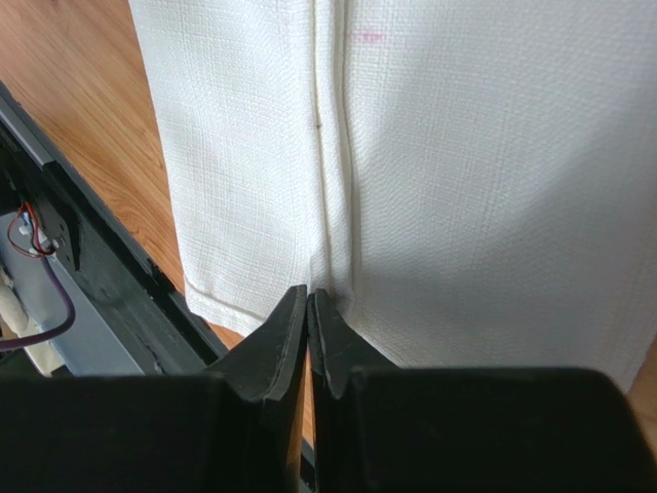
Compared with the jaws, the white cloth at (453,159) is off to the right.
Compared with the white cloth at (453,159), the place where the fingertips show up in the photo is lower.
